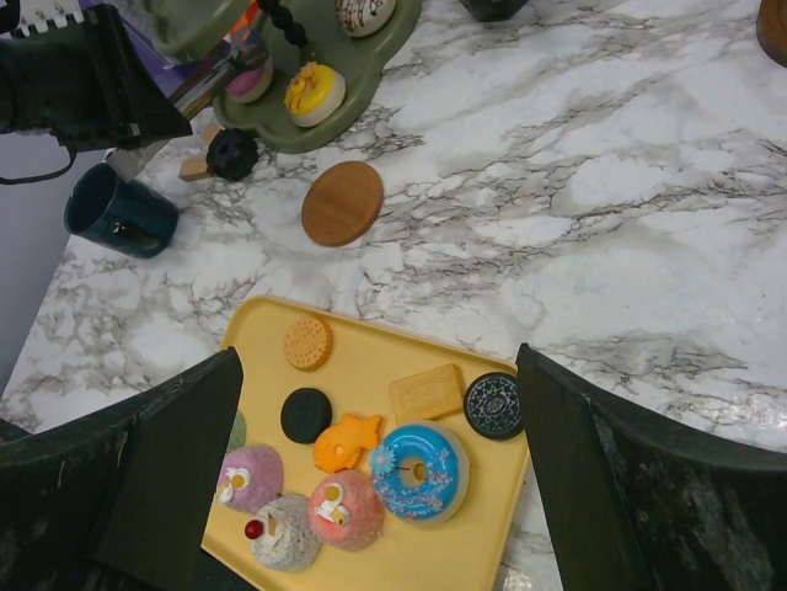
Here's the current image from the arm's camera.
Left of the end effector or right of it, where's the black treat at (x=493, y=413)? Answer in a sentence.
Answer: I'm going with right.
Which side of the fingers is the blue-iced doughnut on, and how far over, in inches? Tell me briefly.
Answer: 0.9 inches right or so.
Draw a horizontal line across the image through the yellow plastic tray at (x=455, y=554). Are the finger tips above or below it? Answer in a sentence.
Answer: In the image, the finger tips are above the yellow plastic tray at (x=455, y=554).
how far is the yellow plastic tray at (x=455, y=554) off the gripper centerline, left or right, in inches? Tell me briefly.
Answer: Best guess: 1.8 inches right.
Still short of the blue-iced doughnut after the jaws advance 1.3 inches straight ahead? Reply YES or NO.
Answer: YES.
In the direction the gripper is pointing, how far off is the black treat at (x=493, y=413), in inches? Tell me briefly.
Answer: 2.8 inches in the pointing direction.
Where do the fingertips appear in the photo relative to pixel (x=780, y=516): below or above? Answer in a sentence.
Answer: The fingertips appear above pixel (x=780, y=516) in the photo.
